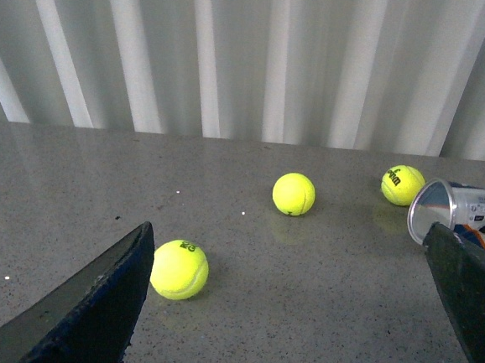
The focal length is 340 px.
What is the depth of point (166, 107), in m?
0.728
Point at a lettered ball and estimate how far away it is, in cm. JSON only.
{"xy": [402, 183], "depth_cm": 53.6}
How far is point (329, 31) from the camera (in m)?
0.620
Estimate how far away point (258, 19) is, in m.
0.613
